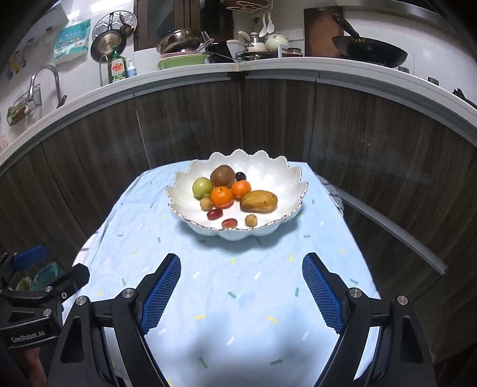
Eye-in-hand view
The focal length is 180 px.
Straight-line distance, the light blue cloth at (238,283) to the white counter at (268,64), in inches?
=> That's roughly 25.2 inches.
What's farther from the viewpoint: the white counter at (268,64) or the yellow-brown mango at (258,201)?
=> The more distant is the white counter.
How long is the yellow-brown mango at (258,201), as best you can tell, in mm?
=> Estimated 73 millimetres.
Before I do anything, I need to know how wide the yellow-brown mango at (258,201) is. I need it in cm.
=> Roughly 4.7 centimetres.
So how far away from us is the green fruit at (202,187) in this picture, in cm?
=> Around 38.9 centimetres.
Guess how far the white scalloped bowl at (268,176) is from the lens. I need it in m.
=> It's roughly 0.441 metres from the lens.
